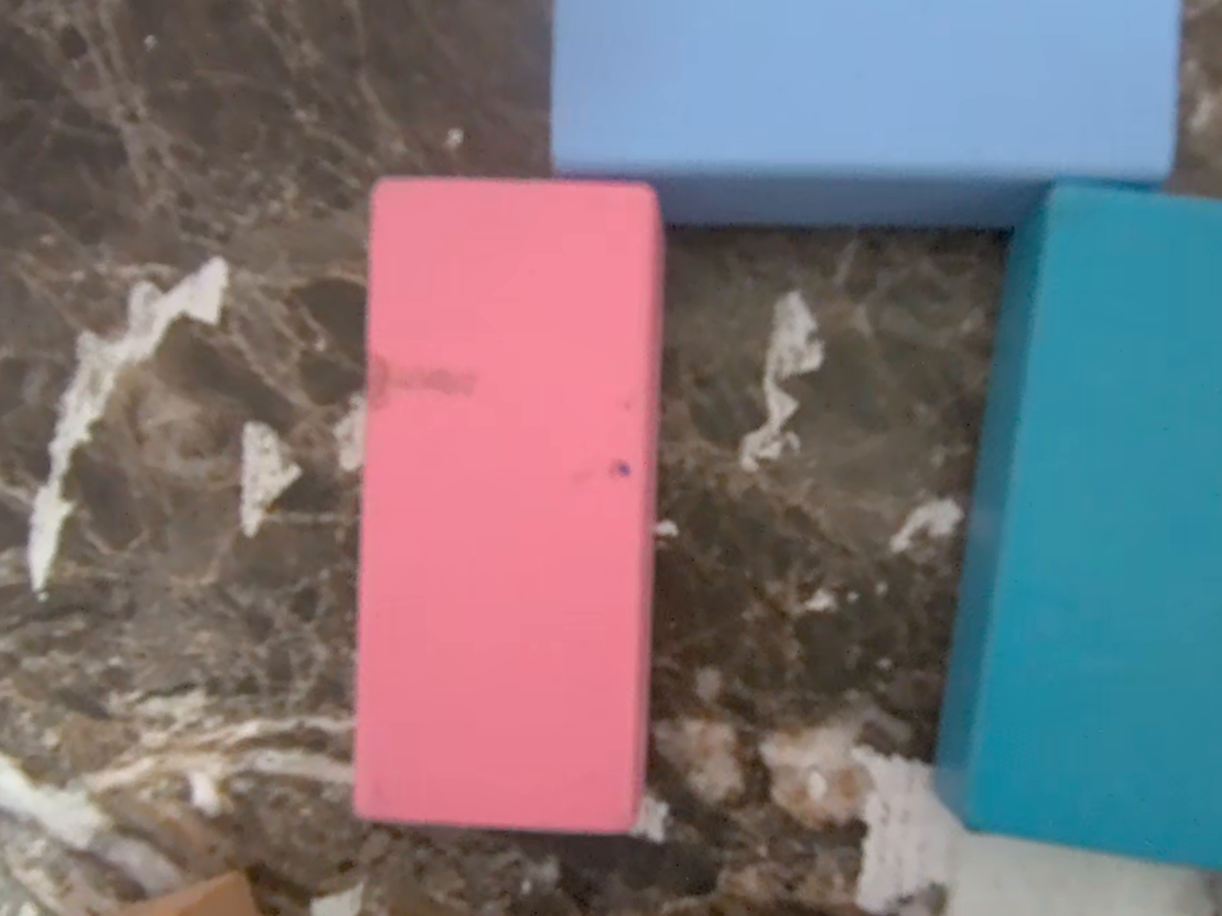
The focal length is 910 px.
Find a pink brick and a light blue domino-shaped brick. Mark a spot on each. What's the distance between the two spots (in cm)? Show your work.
Pink brick: pixel (517, 275), depth ≈ 9.0 cm
Light blue domino-shaped brick: pixel (885, 39), depth ≈ 8.8 cm
Difference in the image plane ≈ 4.1 cm
Depth difference = 9.0 - 8.8 = 0.2 cm
Distance = √(difference in the image plane² + depth difference²) = √(4.1² + 0.2²) = 4.1 cm
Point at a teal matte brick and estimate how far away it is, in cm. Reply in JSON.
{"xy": [1172, 315], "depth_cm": 8.7}
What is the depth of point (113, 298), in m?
0.107
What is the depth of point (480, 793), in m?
0.091
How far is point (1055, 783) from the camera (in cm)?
8.9
